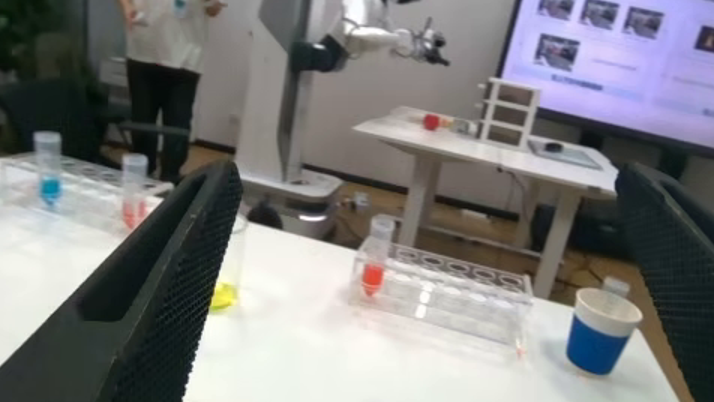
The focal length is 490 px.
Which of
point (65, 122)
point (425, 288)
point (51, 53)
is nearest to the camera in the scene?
point (425, 288)

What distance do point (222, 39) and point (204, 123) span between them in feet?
2.220

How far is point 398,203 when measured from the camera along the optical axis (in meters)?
3.502

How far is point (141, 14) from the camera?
96.66 inches

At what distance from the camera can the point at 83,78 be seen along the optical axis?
9.693ft

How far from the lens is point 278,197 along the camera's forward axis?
2500 millimetres

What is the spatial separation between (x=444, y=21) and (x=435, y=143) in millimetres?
1653

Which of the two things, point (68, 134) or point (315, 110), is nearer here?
point (68, 134)

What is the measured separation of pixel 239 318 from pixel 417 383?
0.225m

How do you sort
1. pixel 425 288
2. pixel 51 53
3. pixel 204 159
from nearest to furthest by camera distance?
pixel 425 288 < pixel 51 53 < pixel 204 159

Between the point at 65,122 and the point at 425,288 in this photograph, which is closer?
the point at 425,288

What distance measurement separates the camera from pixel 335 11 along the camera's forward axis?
3412mm

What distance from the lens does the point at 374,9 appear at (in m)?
2.122

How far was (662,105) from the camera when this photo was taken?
2757mm

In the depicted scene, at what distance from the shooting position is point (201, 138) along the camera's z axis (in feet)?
13.193

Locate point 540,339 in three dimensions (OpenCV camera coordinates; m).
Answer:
(0.251, 0.189, 0.649)

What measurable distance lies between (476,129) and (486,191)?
1.372m

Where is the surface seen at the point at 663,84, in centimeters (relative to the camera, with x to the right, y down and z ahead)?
(181.0, -68.6, 272.6)

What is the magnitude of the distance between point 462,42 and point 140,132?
7.563 feet

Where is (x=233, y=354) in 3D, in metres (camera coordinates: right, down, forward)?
(-0.131, 0.165, 0.533)

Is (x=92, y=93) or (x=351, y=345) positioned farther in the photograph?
(x=92, y=93)

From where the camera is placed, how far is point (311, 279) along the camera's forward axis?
71.3 centimetres

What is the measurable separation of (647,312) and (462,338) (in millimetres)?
2276
